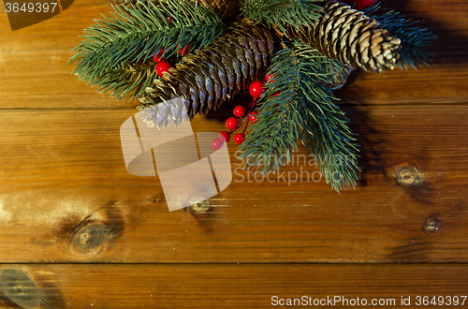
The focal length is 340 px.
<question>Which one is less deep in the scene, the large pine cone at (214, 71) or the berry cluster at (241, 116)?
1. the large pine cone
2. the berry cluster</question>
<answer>1</answer>
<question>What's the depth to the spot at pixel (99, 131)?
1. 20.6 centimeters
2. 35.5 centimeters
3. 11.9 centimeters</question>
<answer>2</answer>
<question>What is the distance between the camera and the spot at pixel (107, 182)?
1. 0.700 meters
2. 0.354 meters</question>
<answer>2</answer>
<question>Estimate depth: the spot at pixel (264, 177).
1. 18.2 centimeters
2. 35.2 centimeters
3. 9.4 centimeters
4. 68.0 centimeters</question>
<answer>2</answer>
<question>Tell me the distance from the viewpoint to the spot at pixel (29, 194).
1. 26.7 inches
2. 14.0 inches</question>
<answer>2</answer>
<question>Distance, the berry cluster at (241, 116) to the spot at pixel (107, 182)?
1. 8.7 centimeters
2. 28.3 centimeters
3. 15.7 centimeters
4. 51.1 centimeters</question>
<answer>3</answer>
